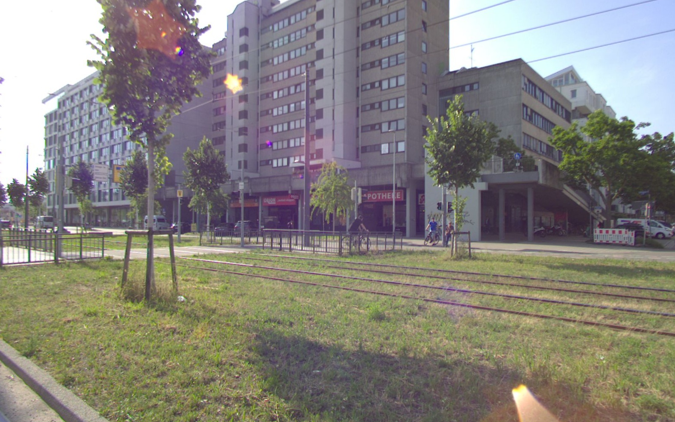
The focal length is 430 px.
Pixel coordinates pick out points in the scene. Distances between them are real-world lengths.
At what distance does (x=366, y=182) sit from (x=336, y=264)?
1060 inches

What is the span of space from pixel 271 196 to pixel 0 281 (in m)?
45.9

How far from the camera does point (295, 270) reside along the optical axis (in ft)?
41.7

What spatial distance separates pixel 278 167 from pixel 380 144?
2015cm

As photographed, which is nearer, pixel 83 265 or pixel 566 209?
pixel 83 265

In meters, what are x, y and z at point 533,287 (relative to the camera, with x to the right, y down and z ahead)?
(4.39, 1.66, 9.63)

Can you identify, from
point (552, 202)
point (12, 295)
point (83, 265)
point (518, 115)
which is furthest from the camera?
point (518, 115)

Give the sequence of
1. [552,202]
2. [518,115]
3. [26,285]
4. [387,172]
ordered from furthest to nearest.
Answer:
[518,115], [552,202], [387,172], [26,285]

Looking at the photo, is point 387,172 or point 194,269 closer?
point 194,269

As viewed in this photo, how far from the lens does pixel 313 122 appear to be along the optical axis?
63705 millimetres

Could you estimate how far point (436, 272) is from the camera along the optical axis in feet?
40.5

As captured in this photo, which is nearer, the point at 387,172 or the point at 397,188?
the point at 387,172

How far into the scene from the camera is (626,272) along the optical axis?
12.0m

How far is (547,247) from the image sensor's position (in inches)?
1133

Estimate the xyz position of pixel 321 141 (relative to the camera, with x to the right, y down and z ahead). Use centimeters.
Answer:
(-229, -950, 5931)

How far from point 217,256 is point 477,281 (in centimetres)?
1070

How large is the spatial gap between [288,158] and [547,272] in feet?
190

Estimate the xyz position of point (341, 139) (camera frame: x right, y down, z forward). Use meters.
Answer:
(0.51, -9.36, 57.10)

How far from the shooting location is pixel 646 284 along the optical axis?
10.2 meters

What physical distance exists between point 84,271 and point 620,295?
1349 cm

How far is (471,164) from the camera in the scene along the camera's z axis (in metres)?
16.4

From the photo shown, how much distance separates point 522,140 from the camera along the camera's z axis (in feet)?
174

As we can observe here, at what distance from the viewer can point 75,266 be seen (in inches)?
527
